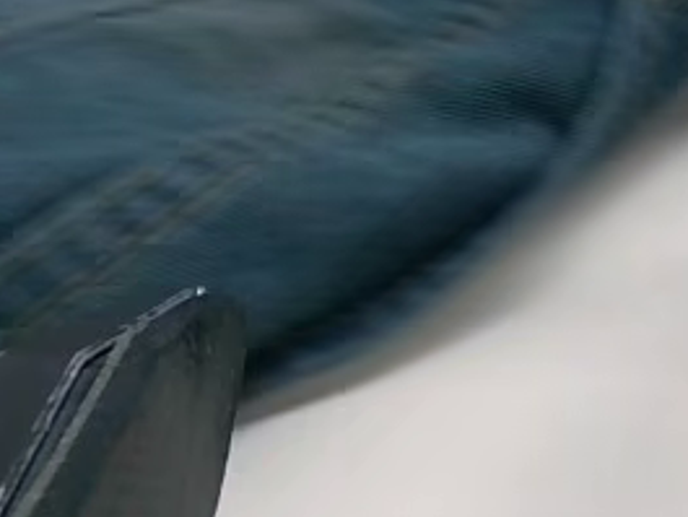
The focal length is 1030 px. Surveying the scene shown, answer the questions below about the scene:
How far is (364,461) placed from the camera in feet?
0.503

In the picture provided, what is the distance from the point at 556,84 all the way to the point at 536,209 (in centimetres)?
3.0

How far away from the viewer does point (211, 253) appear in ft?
0.523

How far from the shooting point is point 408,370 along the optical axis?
167mm

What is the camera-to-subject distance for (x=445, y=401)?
163 millimetres

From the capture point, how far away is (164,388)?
0.079 meters

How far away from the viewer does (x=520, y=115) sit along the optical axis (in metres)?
0.199

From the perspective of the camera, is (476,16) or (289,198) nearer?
(289,198)

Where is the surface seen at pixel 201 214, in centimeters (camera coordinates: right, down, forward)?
(-2.2, -0.7, 16.3)

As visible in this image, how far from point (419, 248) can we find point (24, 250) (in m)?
0.063

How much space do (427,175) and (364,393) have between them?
0.041 metres

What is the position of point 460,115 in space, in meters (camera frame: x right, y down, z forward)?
(0.022, -0.027, 0.195)

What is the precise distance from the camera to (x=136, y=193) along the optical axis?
16.4 cm

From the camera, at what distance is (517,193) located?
19.1 centimetres

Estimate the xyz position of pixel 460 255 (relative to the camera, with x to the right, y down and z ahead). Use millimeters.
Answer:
(21, -1, 181)

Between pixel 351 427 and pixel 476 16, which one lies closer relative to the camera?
pixel 351 427

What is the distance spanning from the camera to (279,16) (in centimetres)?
21.4

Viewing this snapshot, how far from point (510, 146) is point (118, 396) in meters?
0.131

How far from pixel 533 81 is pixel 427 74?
2.2 cm
